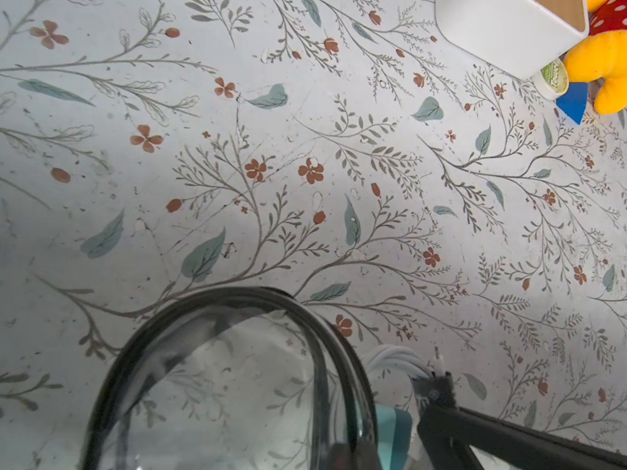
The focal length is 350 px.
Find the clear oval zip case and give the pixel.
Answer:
[218,439]

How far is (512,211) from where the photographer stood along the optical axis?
292 mm

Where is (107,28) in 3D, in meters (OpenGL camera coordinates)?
(-0.106, 0.101, -0.210)

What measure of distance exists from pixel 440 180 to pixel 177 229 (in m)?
0.189

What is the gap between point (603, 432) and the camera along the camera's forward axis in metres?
0.271

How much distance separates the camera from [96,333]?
0.173 m

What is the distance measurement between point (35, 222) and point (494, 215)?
0.295 m

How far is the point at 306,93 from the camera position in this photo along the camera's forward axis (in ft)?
0.799

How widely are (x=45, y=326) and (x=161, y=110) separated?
11.4 cm

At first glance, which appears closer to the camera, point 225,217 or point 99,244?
point 99,244

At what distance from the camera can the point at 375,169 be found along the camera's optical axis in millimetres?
249

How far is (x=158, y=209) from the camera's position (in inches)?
7.70

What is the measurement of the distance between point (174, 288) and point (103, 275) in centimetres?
3.0

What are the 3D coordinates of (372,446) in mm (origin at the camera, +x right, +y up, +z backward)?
(16, -52, -88)

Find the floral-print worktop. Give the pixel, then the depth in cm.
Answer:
(371, 166), 24.9 cm

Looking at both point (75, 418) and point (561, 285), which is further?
point (561, 285)

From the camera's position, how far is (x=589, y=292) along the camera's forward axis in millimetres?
308

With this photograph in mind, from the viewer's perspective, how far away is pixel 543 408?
0.253 meters

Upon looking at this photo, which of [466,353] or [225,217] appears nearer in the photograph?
[225,217]
